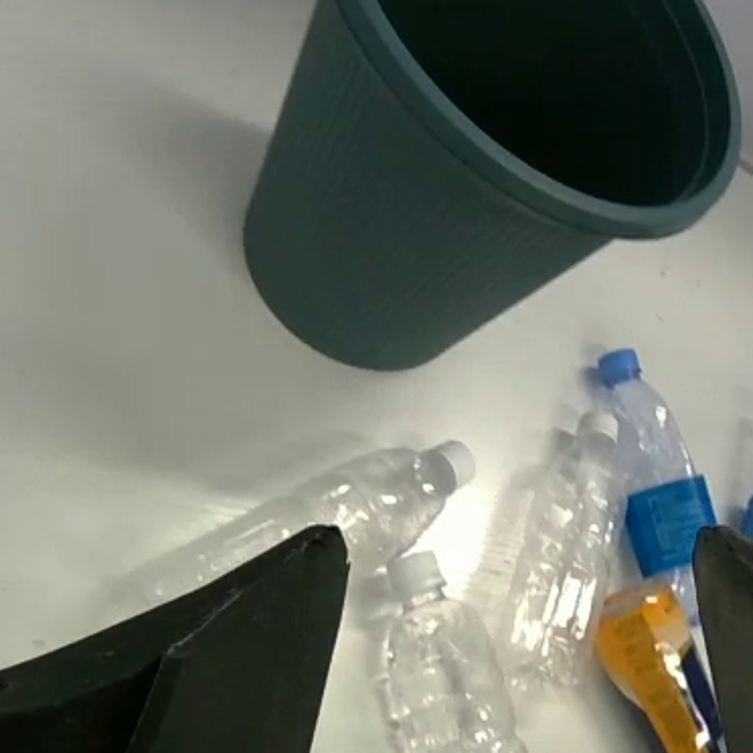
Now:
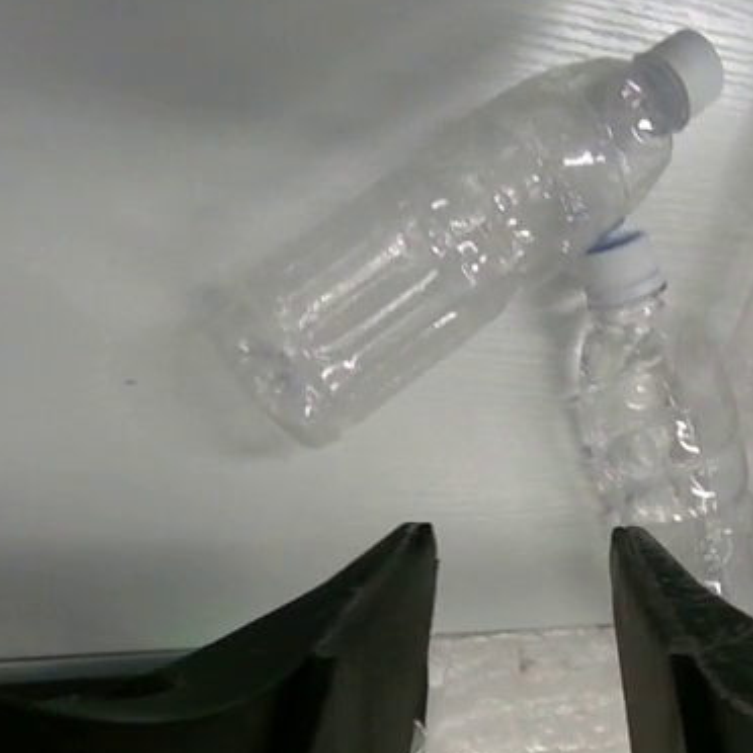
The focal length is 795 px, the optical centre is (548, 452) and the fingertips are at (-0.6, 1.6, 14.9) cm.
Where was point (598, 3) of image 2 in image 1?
[399, 427]
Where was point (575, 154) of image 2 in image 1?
[386, 494]
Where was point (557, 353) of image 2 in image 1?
[372, 645]
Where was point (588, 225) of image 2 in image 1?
[393, 538]
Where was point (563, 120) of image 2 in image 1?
[379, 473]
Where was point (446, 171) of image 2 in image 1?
[301, 497]
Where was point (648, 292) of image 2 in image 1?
[434, 585]
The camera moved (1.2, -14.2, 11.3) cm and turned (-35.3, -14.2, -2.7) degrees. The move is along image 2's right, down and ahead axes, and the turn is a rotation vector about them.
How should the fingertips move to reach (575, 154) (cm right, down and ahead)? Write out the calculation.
Same point in image 1: (386, 494)
Lens distortion: small
Corrected for the turn = (386, 494) rotated by (35.3, 14.2, 2.7) degrees = (592, -52)
Disparity in y = -52 - 154 = -206 px
Pixels from centre = -52 - 452 = -504 px
Depth = (focal length * move down - pixels from centre * move ahead) / disparity = (795 * (-14.2) - (-504) * 11.3) / (-206) = (-11289 - (-5695.2)) / (-206) = -5593.8 / (-206) = 27.2 cm
Right of the camera = (x - centre x) * depth / focal length = (575 - 548) * 27.2 / 795 = 0.9 cm
Down from the camera = (y - centre y) * depth / focal length = (154 - 452) * 27.2 / 795 = -10.2 cm
From the fingertips = (right, down, depth) - fingertips = (0.9, -10.2, 27.2) - (-0.6, 1.6, 14.9) = (1.5, -11.8, 12.3) cm
Between the fingers? no
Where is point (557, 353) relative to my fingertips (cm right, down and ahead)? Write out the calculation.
Same point in image 1: (372, 645)
Lens distortion: small
Corrected for the turn = (372, 645) rotated by (35.3, 14.2, 2.7) degrees = (578, 131)
Disparity in y = 131 - 353 = -222 px
Pixels from centre = 131 - 452 = -321 px
Depth = (focal length * move down - pixels from centre * move ahead) / disparity = (795 * (-14.2) - (-321) * 11.3) / (-222) = (-11289 - (-3627.3)) / (-222) = -7661.7 / (-222) = 34.5 cm
Right of the camera = (x - centre x) * depth / focal length = (557 - 548) * 34.5 / 795 = 0.4 cm
Down from the camera = (y - centre y) * depth / focal length = (353 - 452) * 34.5 / 795 = -4.3 cm
From the fingertips = (right, down, depth) - fingertips = (0.4, -4.3, 34.5) - (-0.6, 1.6, 14.9) = (1.0, -5.9, 19.6) cm
Between the fingers? no
